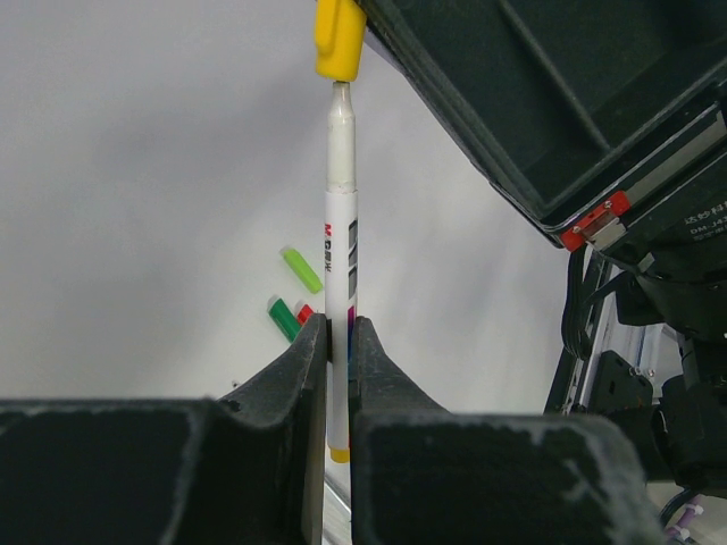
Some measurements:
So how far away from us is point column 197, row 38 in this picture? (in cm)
43.5cm
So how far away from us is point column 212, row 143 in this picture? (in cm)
39.1cm
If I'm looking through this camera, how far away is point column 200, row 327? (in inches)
12.6in
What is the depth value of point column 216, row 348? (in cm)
31.9cm
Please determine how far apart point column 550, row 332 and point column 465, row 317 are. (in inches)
4.3in
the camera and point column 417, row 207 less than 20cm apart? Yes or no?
No
